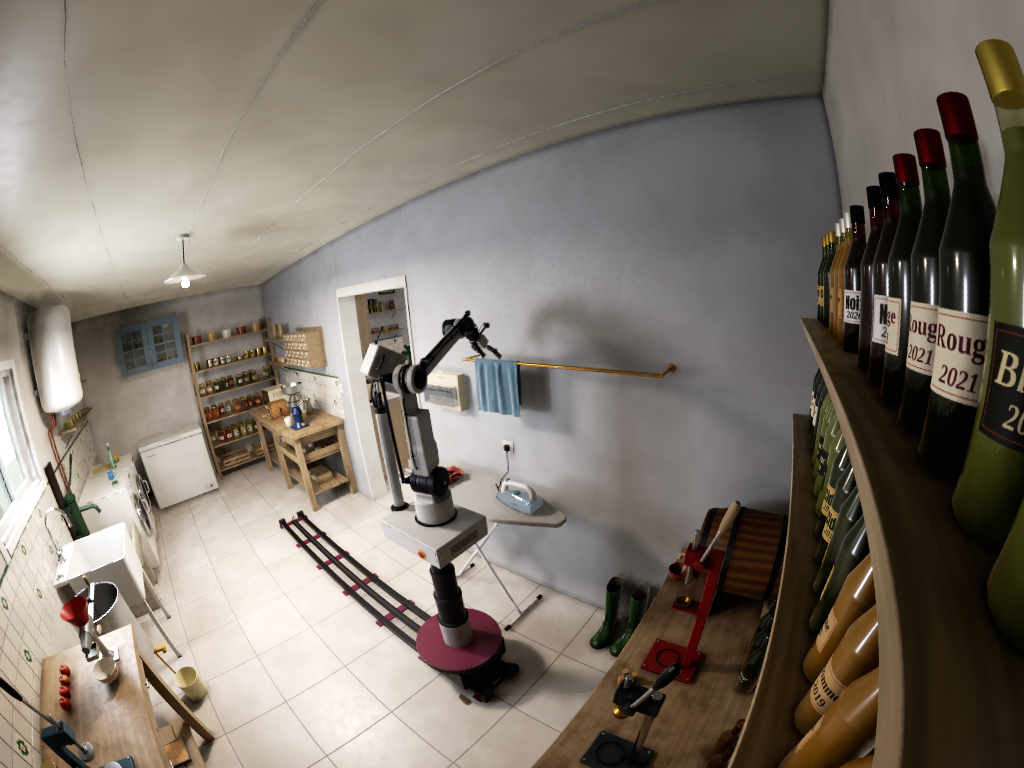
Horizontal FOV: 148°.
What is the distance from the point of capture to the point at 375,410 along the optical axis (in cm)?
159.9

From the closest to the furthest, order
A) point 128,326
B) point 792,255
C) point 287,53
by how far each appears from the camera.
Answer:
point 287,53
point 792,255
point 128,326

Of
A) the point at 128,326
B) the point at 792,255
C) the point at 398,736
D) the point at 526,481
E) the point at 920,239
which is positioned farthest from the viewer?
the point at 128,326

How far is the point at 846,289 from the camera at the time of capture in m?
0.58

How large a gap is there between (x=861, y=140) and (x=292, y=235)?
11.248 feet

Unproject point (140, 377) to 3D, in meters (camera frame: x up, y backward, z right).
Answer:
(0.084, -3.531, -4.797)

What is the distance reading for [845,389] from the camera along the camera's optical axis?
390 millimetres

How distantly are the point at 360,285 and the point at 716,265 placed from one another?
8.693ft

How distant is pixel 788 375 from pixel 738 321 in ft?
1.01

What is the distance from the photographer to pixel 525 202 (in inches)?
75.75

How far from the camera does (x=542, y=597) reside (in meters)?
2.43

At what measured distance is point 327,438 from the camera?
404.9 cm

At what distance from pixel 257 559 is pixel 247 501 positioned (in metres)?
1.30

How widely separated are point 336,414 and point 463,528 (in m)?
2.89

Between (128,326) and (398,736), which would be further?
(128,326)

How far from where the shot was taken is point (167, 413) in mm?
3874

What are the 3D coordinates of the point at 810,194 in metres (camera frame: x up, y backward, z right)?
(0.731, -1.103, 1.152)

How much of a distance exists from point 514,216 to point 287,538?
336.4cm

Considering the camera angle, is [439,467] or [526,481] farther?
[526,481]

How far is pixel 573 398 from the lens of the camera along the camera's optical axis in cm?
204.3

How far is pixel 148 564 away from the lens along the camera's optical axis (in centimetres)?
215.4

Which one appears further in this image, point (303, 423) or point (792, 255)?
point (303, 423)

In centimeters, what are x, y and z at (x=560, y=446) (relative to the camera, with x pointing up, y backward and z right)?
(-34.7, -217.1, 26.9)
